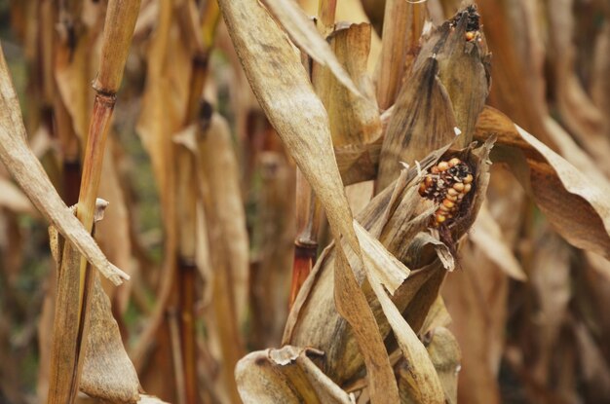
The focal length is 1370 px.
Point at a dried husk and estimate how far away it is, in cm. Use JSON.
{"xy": [402, 244], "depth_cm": 95.6}
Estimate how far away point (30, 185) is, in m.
0.855
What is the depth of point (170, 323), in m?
1.588
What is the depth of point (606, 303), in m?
2.072
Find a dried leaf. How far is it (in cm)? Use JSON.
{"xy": [227, 206], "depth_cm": 160.4}
